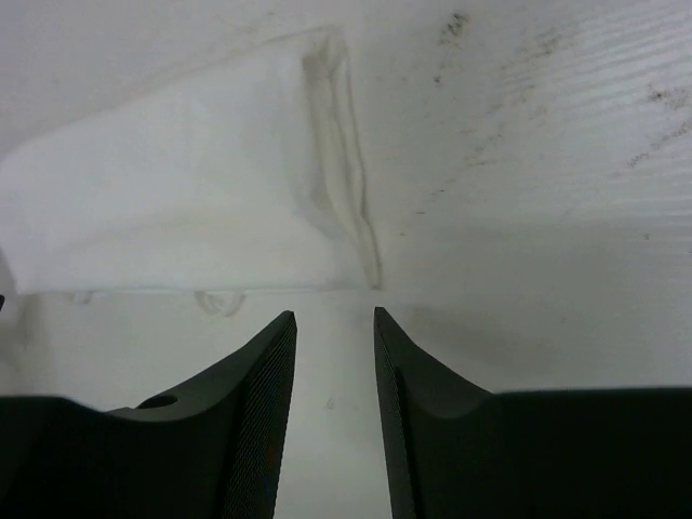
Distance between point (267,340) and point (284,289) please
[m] 0.102 m
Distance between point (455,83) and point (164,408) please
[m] 0.139 m
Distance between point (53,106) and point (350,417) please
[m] 0.297 m
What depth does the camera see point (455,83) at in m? 0.152 m
